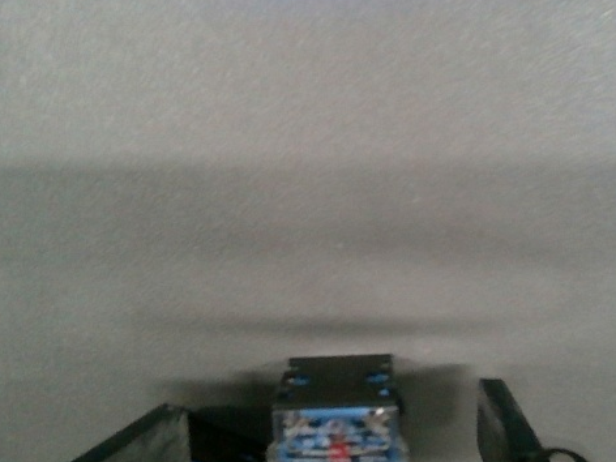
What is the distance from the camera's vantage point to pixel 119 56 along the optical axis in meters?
0.142

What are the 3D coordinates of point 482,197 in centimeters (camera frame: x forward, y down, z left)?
(14.1, -1.0, -5.0)

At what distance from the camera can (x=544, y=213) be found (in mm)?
141

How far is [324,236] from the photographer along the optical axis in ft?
0.489

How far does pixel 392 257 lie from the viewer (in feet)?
0.487

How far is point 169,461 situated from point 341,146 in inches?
3.91

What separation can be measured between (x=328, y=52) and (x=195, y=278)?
0.077 meters

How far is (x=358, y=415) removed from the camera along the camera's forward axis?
13.5cm

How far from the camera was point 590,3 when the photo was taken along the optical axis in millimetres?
126

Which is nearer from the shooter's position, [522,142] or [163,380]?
[522,142]

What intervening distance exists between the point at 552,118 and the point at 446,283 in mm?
56

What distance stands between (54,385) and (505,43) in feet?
0.565

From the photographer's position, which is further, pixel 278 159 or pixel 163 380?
pixel 163 380

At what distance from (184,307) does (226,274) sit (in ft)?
0.056

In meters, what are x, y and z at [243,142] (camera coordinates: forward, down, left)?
(0.145, -0.025, 0.018)

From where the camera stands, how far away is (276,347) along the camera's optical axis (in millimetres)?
160

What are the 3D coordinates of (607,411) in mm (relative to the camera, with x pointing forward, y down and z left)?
(154, 58, -96)

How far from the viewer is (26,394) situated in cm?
17.2

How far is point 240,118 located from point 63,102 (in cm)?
5.0

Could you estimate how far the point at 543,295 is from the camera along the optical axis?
14.7cm
